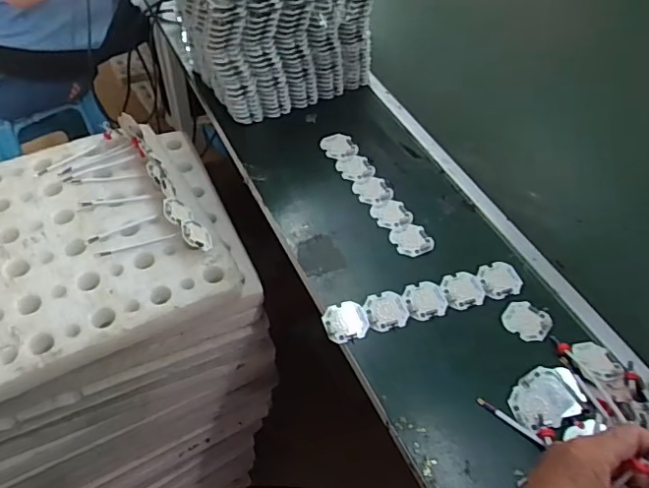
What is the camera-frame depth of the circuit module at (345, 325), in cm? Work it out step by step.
Opposite edges: (324, 328), (367, 315)
Actual size across the line of sight ≈ 4.9 cm
Size in pixels = √((367 − 324)² + (328 − 315)²) = 45 px
Focal length ≈ 550 px
Distance from the camera = focal length × actual size ÷ size in pixels = 550 × 4.9 ÷ 45 = 59.9 cm
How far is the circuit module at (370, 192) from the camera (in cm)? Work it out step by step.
Opposite edges: (352, 190), (393, 190)
Actual size across the line of sight ≈ 5.4 cm
Size in pixels = 393 − 352 = 41 px
Distance from the camera = focal length × actual size ÷ size in pixels = 550 × 5.4 ÷ 41 = 72.4 cm
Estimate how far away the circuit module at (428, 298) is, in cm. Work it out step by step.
Opposite edges: (407, 306), (444, 295)
Actual size across the line of sight ≈ 4.5 cm
Size in pixels = √((444 − 407)² + (306 − 295)²) = 39 px
Distance from the camera = focal length × actual size ÷ size in pixels = 550 × 4.5 ÷ 39 = 63.5 cm
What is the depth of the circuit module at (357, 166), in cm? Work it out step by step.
Opposite edges: (335, 168), (375, 168)
Actual size across the line of sight ≈ 5.5 cm
Size in pixels = 375 − 335 = 40 px
Distance from the camera = focal length × actual size ÷ size in pixels = 550 × 5.5 ÷ 40 = 75.6 cm
